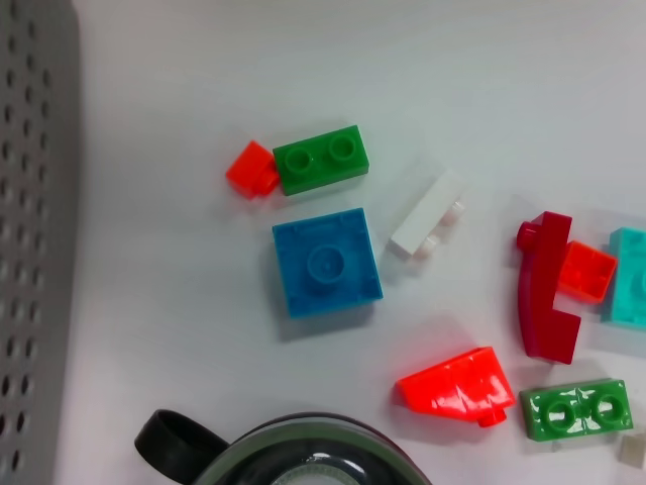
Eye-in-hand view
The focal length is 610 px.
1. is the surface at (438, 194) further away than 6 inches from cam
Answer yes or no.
Yes
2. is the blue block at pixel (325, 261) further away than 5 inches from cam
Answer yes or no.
Yes
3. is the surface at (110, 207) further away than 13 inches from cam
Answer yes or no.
No
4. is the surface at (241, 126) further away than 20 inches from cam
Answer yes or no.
No
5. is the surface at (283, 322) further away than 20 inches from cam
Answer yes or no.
No
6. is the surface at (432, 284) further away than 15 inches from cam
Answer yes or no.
No
